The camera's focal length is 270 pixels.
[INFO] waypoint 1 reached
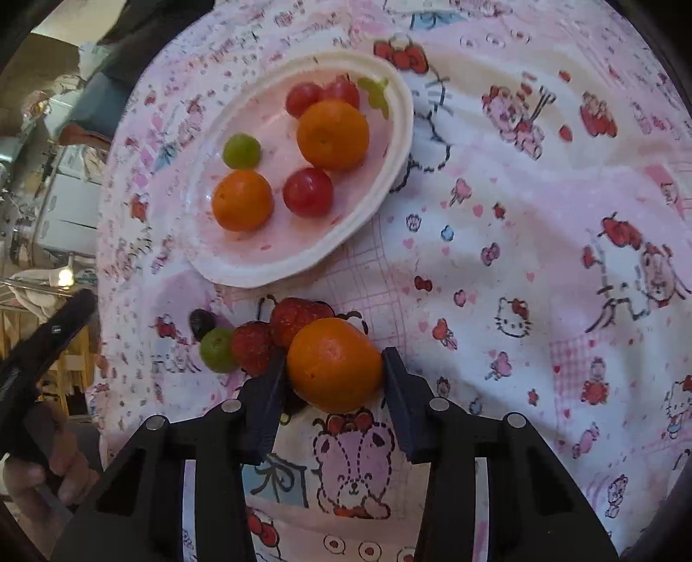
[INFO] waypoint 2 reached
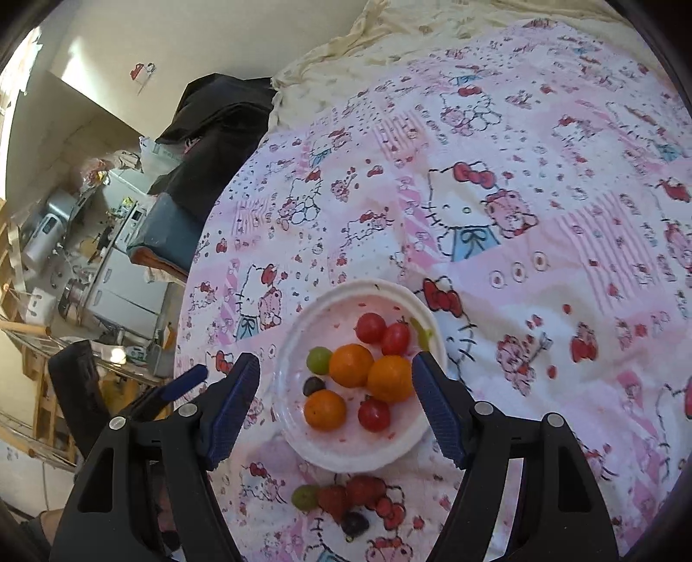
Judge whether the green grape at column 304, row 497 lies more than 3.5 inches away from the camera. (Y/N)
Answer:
Y
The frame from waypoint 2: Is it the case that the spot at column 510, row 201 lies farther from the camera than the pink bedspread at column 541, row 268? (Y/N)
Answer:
Y
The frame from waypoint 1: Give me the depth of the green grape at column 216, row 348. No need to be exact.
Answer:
Approximately 6 inches
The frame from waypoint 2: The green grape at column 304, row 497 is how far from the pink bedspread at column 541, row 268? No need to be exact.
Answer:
Approximately 12 inches
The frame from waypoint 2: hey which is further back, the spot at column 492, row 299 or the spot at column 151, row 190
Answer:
The spot at column 151, row 190
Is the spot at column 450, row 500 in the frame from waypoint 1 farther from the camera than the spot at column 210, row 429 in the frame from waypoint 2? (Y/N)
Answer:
N
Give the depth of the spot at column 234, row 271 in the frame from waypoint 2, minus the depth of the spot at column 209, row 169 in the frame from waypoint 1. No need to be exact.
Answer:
10 inches
